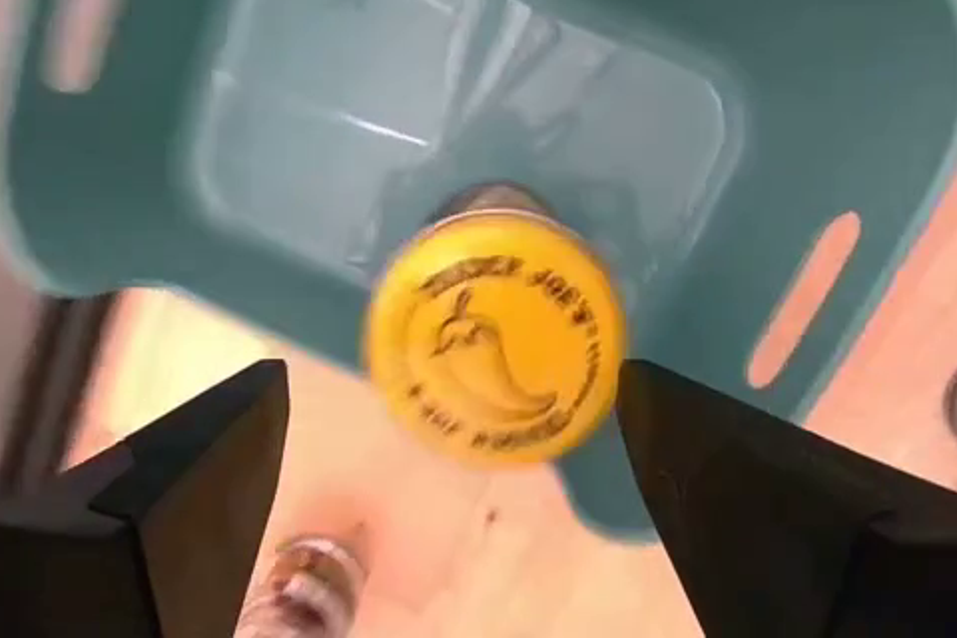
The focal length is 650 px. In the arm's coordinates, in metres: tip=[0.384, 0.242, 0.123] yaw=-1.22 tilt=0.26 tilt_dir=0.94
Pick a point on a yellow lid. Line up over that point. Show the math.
Yellow lid: at (495, 325)
Going straight down, the gripper lands at: (454, 385)
Offset right in the picture: about 0.007 m
Offset up in the picture: about 0.011 m
Picture right, in the arm's axes = (cos(yaw), sin(yaw)) = (cos(-1.22), sin(-1.22)) = (0.344, -0.939)
Picture up, in the arm's axes = (-sin(yaw), cos(yaw)) = (0.939, 0.344)
Move = offset right * picture right + offset up * picture up = 0.007 * (0.344, -0.939) + 0.011 * (0.939, 0.344) = (0.013, -0.003) m
Goal = tip + move = (0.384, 0.242) + (0.013, -0.003) = (0.397, 0.239) m
Distance to move = sqrt(0.013^2 + (-0.003)^2) = 0.013 m
Lined up to begin with (within 0.02 m)? 0.013 < 0.02, so yes
